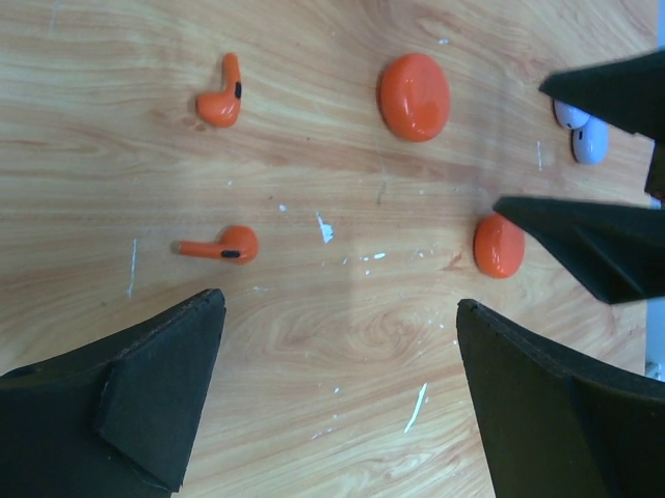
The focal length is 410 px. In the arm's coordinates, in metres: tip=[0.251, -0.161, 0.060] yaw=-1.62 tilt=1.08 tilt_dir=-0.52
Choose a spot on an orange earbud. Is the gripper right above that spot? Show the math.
Orange earbud: pixel (218, 108)
Going straight down, the gripper lands at: (265, 293)
Offset right in the image ≈ -0.031 m
Offset up in the image ≈ 0.076 m
Image right, in the arm's axes = (cos(yaw), sin(yaw)) = (cos(-1.62), sin(-1.62)) = (-0.049, -0.999)
Image up, in the arm's axes = (-sin(yaw), cos(yaw)) = (0.999, -0.049)
Move = offset right × image right + offset up × image up = -0.031 × (-0.049, -0.999) + 0.076 × (0.999, -0.049) = (0.077, 0.027) m
Target = tip + move = (0.251, -0.161) + (0.077, 0.027) = (0.328, -0.134) m
Distance to move = √(0.077² + 0.027²) = 0.082 m
Lined up (within 0.02 m)? 0.082 ≥ 0.02, so no
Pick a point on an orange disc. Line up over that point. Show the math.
Orange disc: pixel (500, 243)
Going straight down, the gripper lands at: (265, 293)
Offset right in the image ≈ 0.177 m
Offset up in the image ≈ 0.032 m
Image right, in the arm's axes = (cos(yaw), sin(yaw)) = (cos(-1.62), sin(-1.62)) = (-0.049, -0.999)
Image up, in the arm's axes = (-sin(yaw), cos(yaw)) = (0.999, -0.049)
Move = offset right × image right + offset up × image up = 0.177 × (-0.049, -0.999) + 0.032 × (0.999, -0.049) = (0.023, -0.178) m
Target = tip + move = (0.251, -0.161) + (0.023, -0.178) = (0.274, -0.339) m
Distance to move = √(0.023² + (-0.178)²) = 0.179 m
Lined up to begin with (within 0.02 m)? 0.179 ≥ 0.02, so no
